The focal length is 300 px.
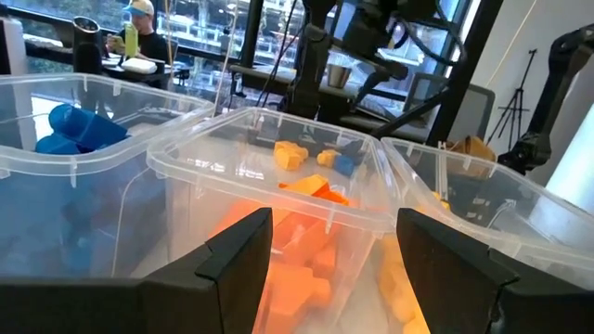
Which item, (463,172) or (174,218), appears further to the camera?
(463,172)

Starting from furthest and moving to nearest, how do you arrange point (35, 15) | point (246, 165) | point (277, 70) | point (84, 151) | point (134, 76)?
point (35, 15) → point (134, 76) → point (277, 70) → point (246, 165) → point (84, 151)

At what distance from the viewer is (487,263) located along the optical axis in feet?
0.212

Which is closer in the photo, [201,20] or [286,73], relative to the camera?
[286,73]

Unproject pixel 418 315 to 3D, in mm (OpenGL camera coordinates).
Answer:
(112, -138, -283)

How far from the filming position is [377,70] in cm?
48.5

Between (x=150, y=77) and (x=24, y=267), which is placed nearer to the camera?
(x=24, y=267)

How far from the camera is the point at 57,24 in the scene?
3.040m

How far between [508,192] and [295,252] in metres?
0.341

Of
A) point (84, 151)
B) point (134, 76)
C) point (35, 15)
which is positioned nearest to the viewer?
point (84, 151)

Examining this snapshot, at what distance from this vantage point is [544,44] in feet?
9.825

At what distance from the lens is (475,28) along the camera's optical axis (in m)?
0.661

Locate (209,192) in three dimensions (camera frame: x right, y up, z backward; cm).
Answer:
(-6.2, -1.5, -20.7)

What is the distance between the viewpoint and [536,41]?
2.984 metres

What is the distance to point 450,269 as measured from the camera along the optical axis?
72 mm

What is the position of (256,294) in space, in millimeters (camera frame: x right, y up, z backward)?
(-12, -36, -86)

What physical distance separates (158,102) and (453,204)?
1.454ft

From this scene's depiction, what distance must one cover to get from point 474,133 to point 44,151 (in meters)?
1.925

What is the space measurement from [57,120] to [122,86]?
0.429ft

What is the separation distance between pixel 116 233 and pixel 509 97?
3.909m

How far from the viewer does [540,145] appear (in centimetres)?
74.8

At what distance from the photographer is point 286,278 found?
0.233 meters
